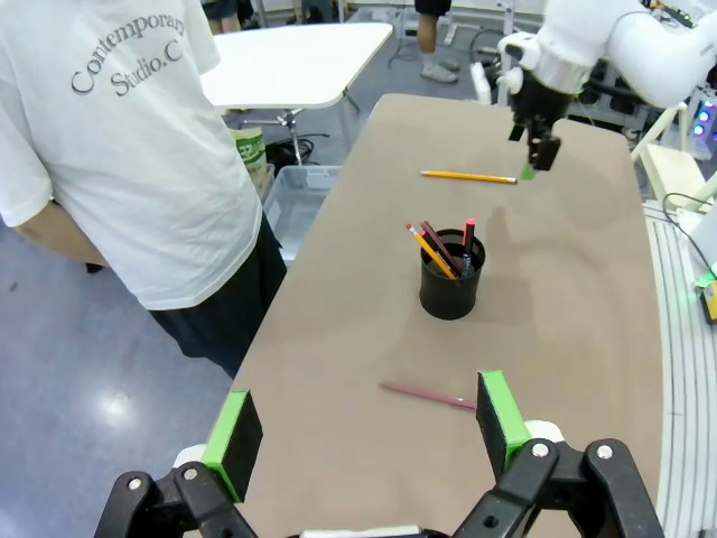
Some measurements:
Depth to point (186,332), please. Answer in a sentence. The range from the camera to point (186,332) is 79.1 cm.
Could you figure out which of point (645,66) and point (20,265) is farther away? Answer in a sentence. Of point (645,66) and point (20,265), the one farther from the camera is point (20,265).
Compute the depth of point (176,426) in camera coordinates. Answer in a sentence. Measured from the camera, point (176,426) is 145.5 cm away.
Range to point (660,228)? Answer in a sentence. The z-distance from the camera to point (660,228) is 77.7 cm.
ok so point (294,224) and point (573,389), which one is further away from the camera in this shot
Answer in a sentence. Of point (294,224) and point (573,389), the one farther from the camera is point (294,224).
